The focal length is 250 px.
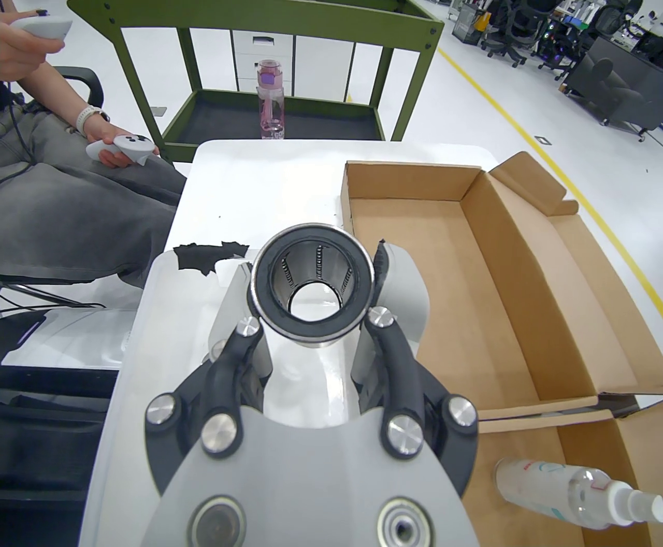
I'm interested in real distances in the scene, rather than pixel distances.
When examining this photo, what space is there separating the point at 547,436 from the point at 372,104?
1014 mm

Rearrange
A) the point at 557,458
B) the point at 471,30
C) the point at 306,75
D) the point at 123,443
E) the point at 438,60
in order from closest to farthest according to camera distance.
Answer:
the point at 123,443
the point at 557,458
the point at 306,75
the point at 438,60
the point at 471,30

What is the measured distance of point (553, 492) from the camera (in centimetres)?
15.7

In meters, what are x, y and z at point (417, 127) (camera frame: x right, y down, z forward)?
(0.674, -0.983, 1.748)

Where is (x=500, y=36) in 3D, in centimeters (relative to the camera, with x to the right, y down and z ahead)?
(244.8, -315.4, 308.8)

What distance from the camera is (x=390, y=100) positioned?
196.8 cm

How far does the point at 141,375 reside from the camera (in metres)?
0.193

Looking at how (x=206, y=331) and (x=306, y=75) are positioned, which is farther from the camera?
(x=306, y=75)

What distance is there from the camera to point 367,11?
429 mm

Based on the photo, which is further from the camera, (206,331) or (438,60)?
(438,60)

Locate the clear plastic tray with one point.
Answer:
[149,289]

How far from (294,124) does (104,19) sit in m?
0.539

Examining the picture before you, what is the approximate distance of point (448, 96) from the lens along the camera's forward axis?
2.106 metres

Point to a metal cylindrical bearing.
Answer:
(311, 289)

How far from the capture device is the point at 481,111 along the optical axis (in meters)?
2.005

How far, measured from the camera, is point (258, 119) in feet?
2.841

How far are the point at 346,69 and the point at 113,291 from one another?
1.894 m

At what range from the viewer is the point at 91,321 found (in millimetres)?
515

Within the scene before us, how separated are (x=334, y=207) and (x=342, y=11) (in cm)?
37.8
